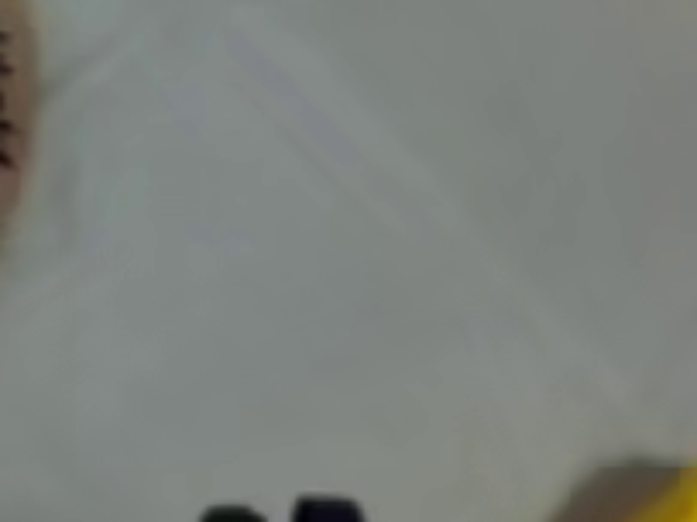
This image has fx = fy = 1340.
In camera coordinates, point column 132, row 18 has a depth of 18.6 inches.
Of point column 321, row 485 and point column 472, row 32, the one with the larger depth is point column 472, row 32.
The distance between the lens and point column 482, row 420 is 18.4 inches.
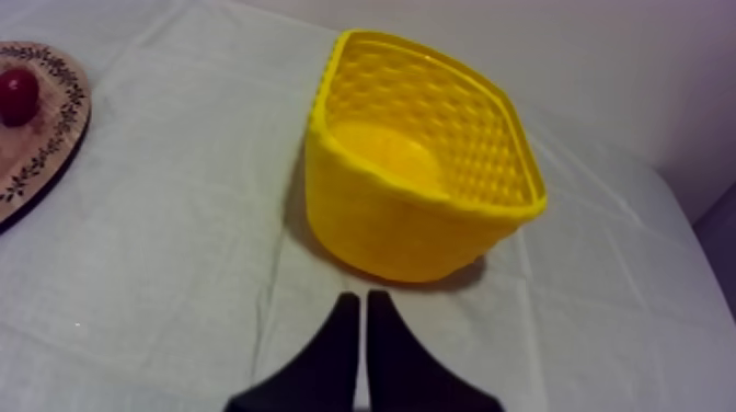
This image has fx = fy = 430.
In camera coordinates, point column 537, row 334 has a depth of 13.3 inches.
Of point column 96, row 277 and point column 538, row 47, the one with the larger depth is point column 538, row 47.
The distance between the lens and point column 198, row 169 is 12.9 inches.
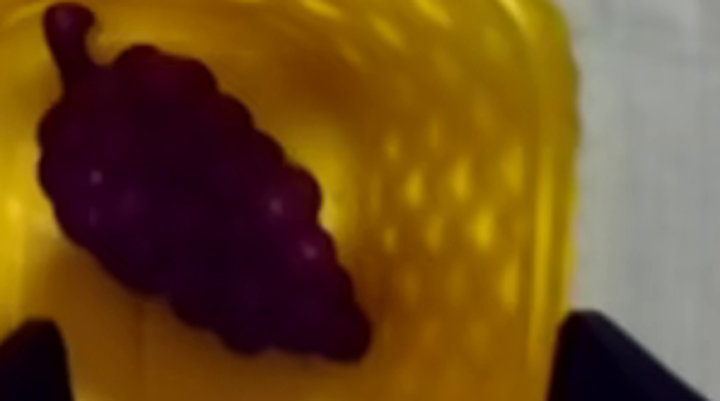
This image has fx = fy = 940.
In camera coordinates, point column 370, row 20 has a depth of 9.5 inches.
The distance between the lens and point column 235, row 163 is 10.2 inches.
